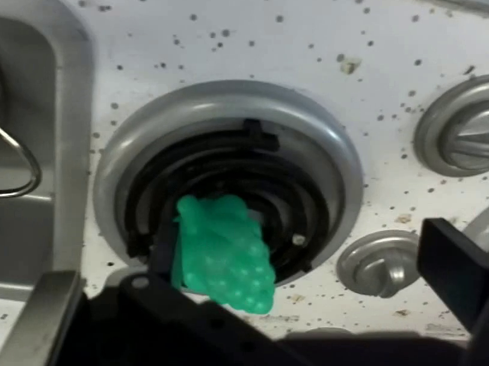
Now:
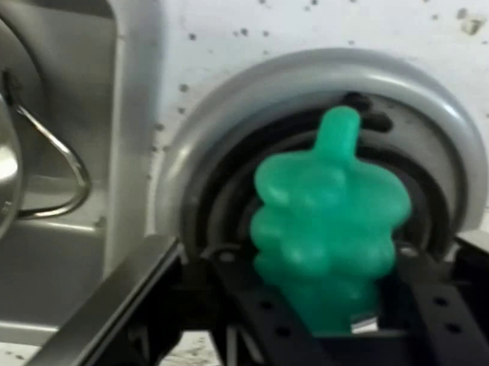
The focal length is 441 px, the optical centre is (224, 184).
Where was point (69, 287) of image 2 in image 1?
[28, 251]
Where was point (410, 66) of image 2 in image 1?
[300, 96]
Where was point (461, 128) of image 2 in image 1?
[339, 147]
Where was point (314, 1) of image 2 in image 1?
[220, 44]
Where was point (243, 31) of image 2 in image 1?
[162, 64]
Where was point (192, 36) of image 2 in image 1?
[119, 67]
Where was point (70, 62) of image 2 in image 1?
[22, 57]
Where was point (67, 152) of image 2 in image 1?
[18, 147]
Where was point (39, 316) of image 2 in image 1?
[2, 276]
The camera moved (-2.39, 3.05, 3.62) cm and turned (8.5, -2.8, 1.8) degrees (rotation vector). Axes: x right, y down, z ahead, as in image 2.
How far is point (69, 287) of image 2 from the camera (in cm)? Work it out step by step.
Same point in image 1: (28, 251)
Lens distortion: small
Corrected for the turn = (28, 251) rotated by (-8.5, 2.8, -1.8) degrees = (50, 324)
Disparity in y = 324 - 287 = 37 px
Pixels from centre = 324 - 184 = 140 px
Depth = (focal length × move down - pixels from centre × move ahead) / disparity = (441 × 3.05 - 140 × 3.62) / 37 = (1345.05 - 506.8) / 37 = 838.25 / 37 = 22.7 cm
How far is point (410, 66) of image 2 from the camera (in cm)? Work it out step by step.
Same point in image 1: (300, 96)
Lens distortion: small
Corrected for the turn = (300, 96) rotated by (-8.5, 2.8, -1.8) degrees = (319, 159)
Disparity in y = 159 - 66 = 93 px
Pixels from centre = 159 - 184 = -25 px
Depth = (focal length × move down - pixels from centre × move ahead) / disparity = (441 × 3.05 - (-25) × 3.62) / 93 = (1345.05 - (-90.5)) / 93 = 1435.55 / 93 = 15.4 cm
